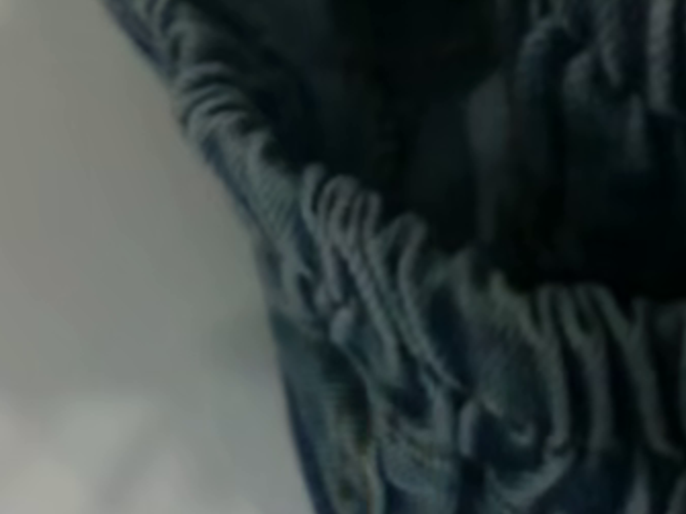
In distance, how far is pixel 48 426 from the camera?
0.23m

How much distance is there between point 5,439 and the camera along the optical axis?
22.6cm

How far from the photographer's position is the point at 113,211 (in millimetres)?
229

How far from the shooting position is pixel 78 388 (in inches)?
9.06

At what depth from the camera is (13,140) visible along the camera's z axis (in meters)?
0.22

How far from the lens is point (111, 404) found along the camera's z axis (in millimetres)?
233

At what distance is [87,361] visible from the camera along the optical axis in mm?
230

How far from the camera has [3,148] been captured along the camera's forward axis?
0.22 m
